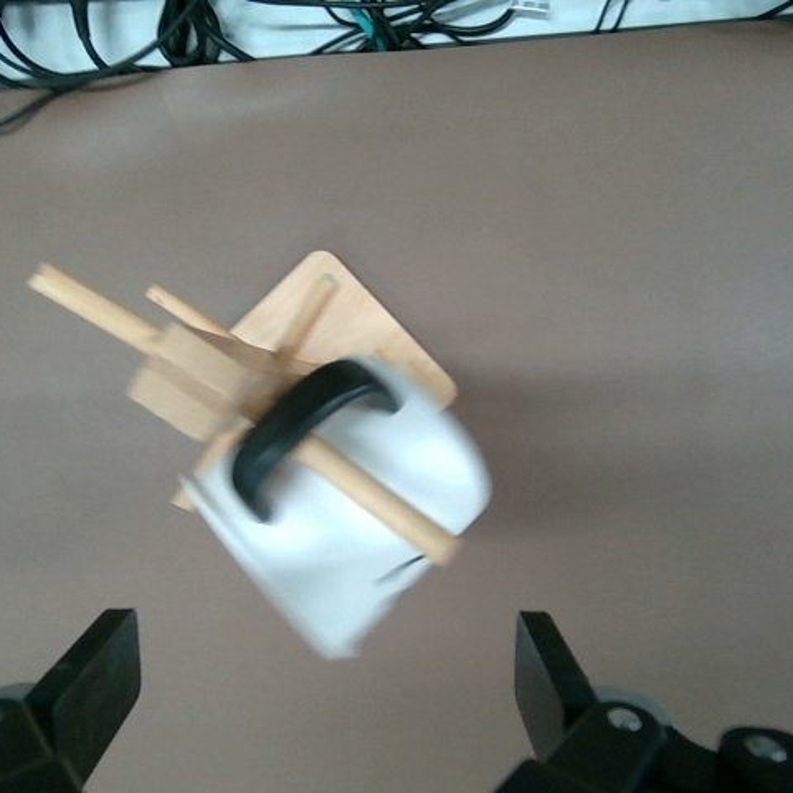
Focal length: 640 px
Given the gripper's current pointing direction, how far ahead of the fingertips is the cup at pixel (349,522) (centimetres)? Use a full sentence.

The approach-axis offset between the TCP and the cup at pixel (349,522) is 6.5 cm.

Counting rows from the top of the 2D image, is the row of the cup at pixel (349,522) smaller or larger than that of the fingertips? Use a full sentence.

The row number is smaller for the cup at pixel (349,522).

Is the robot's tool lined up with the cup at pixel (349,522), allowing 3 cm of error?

Yes.

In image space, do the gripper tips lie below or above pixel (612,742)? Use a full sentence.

The gripper tips appear above pixel (612,742) in the camera image.

